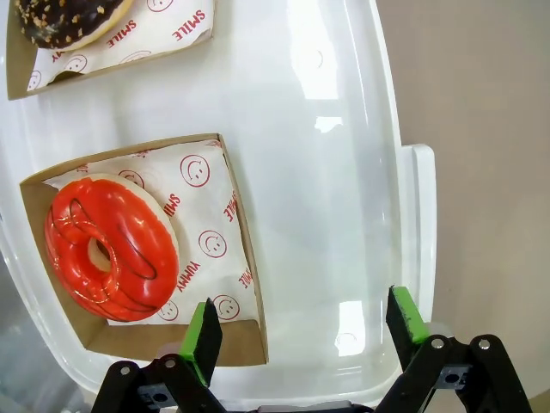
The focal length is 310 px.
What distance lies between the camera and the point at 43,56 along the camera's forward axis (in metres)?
0.14

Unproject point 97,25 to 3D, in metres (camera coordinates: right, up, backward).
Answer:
(-0.090, 0.094, -0.120)

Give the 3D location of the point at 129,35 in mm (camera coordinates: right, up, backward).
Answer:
(-77, 93, -134)

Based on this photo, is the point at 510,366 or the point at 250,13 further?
the point at 250,13

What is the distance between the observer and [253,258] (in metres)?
0.16

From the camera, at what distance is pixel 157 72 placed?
0.15 meters

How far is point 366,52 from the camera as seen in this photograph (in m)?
0.14

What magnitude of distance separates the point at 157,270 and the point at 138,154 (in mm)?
62

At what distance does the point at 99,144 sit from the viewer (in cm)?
16.6

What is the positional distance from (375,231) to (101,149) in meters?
0.17

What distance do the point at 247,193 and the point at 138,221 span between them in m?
0.06

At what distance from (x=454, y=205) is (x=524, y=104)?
8.4cm

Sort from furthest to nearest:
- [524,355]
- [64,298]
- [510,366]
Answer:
[524,355] > [64,298] > [510,366]

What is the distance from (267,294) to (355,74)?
0.13 m

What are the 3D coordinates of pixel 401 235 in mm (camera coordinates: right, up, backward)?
(65, -12, -149)

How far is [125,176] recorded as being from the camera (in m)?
0.16

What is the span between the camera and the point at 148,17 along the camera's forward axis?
0.13m

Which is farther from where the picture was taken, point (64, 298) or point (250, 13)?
point (64, 298)

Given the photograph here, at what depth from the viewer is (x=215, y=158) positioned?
6.20 inches

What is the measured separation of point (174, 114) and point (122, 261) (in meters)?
0.08

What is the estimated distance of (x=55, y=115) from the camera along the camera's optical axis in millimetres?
160

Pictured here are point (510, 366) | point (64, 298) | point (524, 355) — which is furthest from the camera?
point (524, 355)

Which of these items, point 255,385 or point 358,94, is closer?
point 358,94
